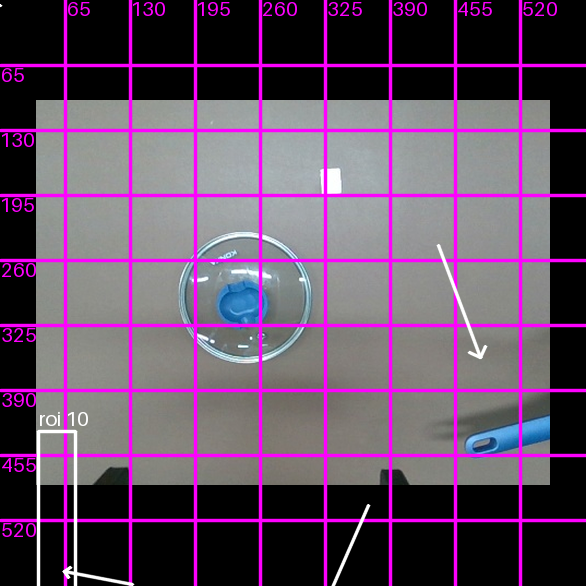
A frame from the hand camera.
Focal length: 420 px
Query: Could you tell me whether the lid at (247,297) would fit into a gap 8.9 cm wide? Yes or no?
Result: No
